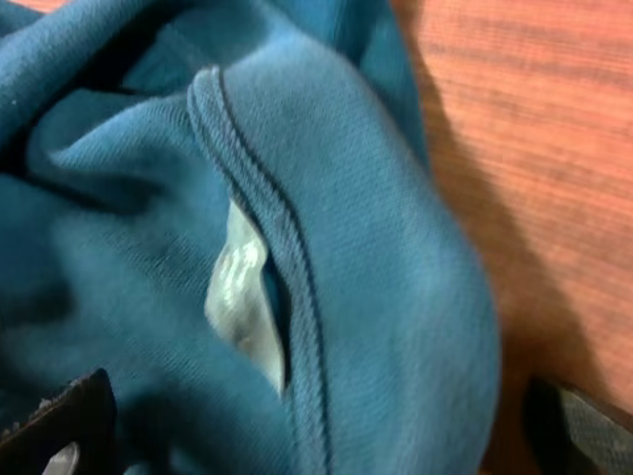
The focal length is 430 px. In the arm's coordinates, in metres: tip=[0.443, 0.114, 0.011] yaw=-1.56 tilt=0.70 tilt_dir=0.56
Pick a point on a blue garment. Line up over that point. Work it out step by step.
Blue garment: pixel (53, 222)
Spot straight below the gripper: (332, 392)
Offset right in the image ~ -0.097 m
Offset up in the image ~ 0.046 m
Image right, in the arm's axes = (cos(yaw), sin(yaw)) = (cos(-1.56), sin(-1.56)) = (0.011, -1.000)
Image up, in the arm's axes = (-sin(yaw), cos(yaw)) = (1.000, 0.011)
Move = offset right * image right + offset up * image up = -0.097 * (0.011, -1.000) + 0.046 * (1.000, 0.011) = (0.045, 0.098) m
Goal = tip + move = (0.443, 0.114) + (0.045, 0.098) = (0.488, 0.212) m
Length of the move = sqrt(0.045**2 + 0.098**2) = 0.108 m
Lined up already (within 0.02 m)? 0.108 >= 0.02, so no
